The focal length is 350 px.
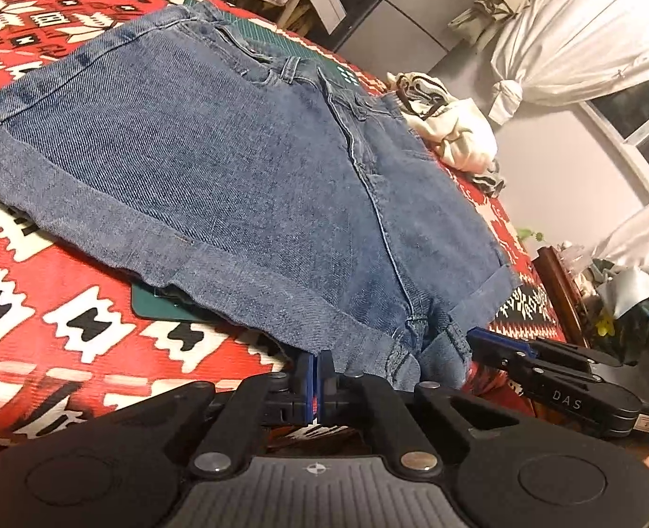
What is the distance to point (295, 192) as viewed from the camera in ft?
0.74

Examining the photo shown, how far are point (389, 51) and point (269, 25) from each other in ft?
4.40

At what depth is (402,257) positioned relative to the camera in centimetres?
25.8

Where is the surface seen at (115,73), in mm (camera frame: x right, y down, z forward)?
(-136, -127, 175)

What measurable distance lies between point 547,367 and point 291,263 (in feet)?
0.61

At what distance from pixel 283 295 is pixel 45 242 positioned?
116 millimetres

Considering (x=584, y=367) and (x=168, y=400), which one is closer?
(x=168, y=400)

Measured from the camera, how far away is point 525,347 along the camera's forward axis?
234 millimetres

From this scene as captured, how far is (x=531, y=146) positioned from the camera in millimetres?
1270

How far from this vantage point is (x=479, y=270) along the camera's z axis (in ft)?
1.17

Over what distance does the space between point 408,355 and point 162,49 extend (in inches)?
10.98

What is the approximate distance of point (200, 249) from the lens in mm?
156

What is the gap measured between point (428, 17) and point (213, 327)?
1.81m

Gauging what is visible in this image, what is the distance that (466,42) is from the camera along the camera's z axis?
1518 millimetres

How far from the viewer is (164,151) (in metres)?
0.18

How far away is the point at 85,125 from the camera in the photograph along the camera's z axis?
5.87 inches

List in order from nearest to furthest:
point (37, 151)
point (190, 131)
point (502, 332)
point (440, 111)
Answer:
point (37, 151)
point (190, 131)
point (502, 332)
point (440, 111)

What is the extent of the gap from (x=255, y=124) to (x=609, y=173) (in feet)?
4.56

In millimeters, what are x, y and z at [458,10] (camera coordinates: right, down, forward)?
(667, -1265, 1306)

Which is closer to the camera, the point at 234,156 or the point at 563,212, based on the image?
the point at 234,156

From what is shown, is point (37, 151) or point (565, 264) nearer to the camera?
point (37, 151)

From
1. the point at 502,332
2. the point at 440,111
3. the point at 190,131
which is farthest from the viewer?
the point at 440,111

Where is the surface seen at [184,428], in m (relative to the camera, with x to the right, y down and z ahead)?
(-0.032, 0.038, 0.069)
